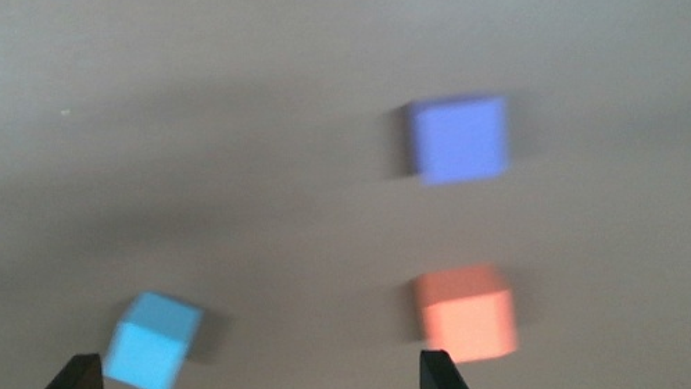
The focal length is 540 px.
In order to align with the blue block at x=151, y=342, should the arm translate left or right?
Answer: left
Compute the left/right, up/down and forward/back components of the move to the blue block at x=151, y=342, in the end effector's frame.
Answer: 12.0 centimetres left, 14.0 centimetres down, 31.5 centimetres forward
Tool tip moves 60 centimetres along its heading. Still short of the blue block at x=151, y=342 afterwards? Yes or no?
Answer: no
